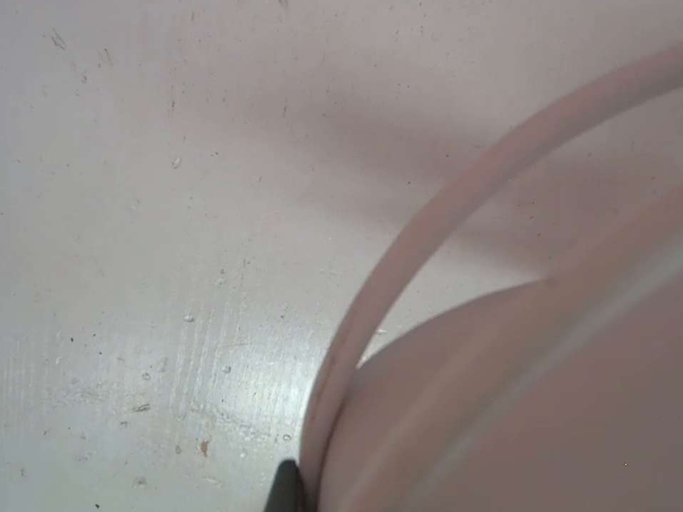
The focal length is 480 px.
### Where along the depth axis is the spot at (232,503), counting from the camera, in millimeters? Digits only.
247

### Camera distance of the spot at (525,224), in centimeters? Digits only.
22.4

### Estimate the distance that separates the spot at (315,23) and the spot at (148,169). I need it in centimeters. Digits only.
8.6

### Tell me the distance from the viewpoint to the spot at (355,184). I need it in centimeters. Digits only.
20.5

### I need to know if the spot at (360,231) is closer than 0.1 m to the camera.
No.

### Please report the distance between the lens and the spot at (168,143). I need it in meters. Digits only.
0.187

